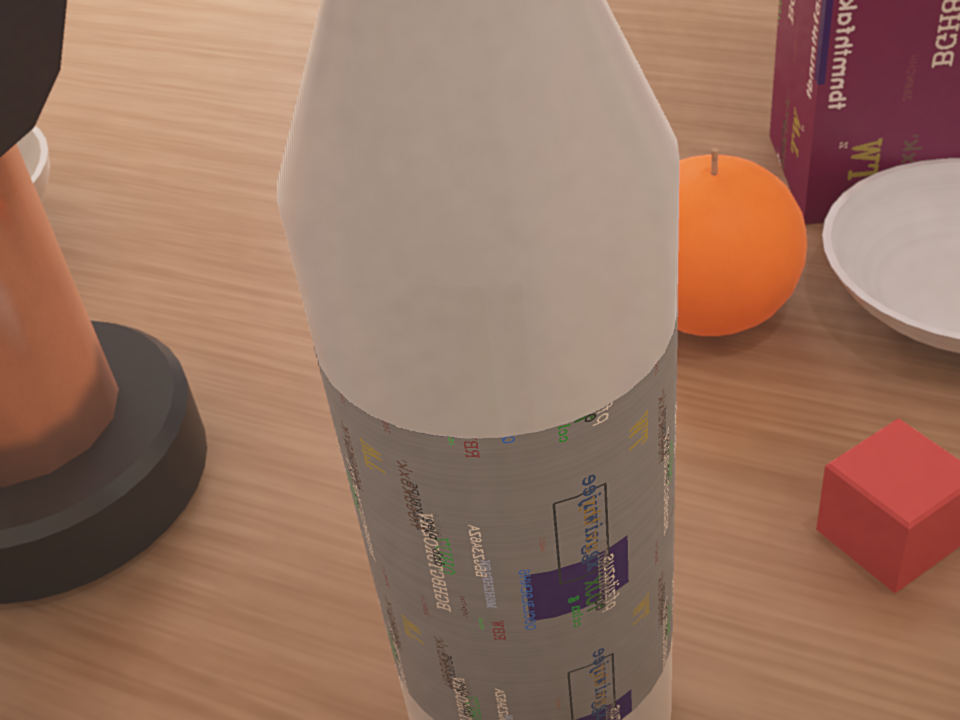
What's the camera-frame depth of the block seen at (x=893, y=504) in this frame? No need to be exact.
About 14 inches.

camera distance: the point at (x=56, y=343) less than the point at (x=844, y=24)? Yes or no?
Yes.

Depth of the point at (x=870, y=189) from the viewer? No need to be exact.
About 19 inches.

